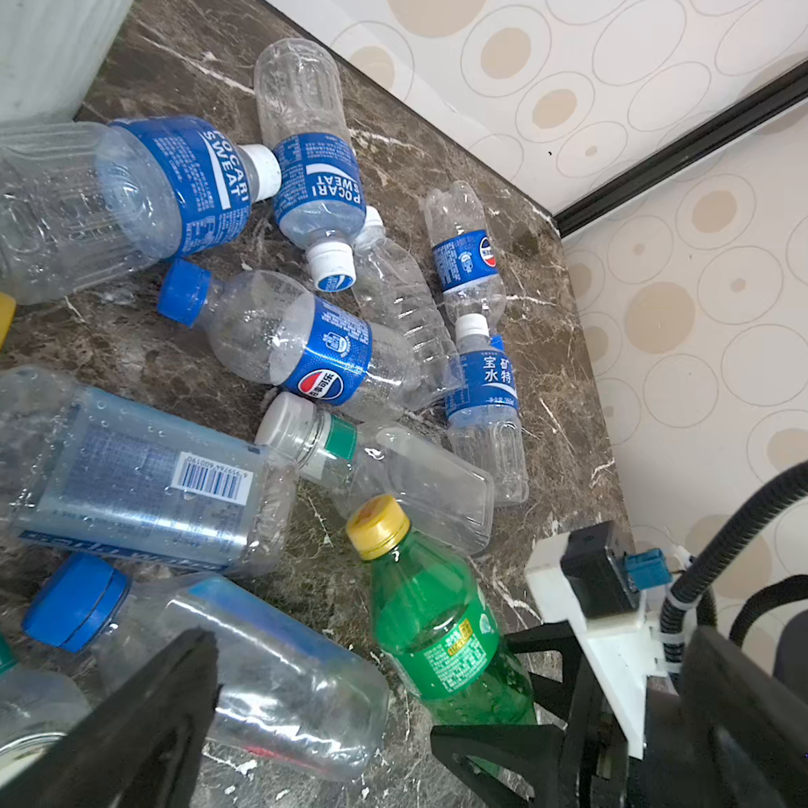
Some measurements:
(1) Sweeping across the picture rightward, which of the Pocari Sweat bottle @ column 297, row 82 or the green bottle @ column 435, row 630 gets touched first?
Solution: the Pocari Sweat bottle
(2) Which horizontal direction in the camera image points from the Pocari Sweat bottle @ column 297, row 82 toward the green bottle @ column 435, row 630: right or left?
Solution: right
